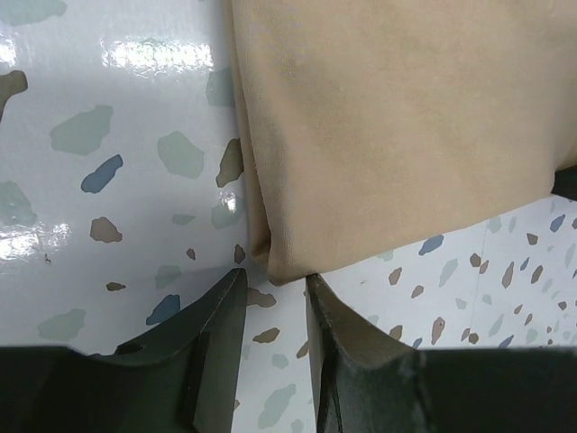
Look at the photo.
> Could you estimate how far pixel (293, 69) is from the camera (mm)?
125 millimetres.
> Which is closer to the camera if you compare pixel (491, 293) and pixel (261, 179)?
Pixel (261, 179).
> What distance is pixel (295, 261) from the camera at (mm)?
142 millimetres.
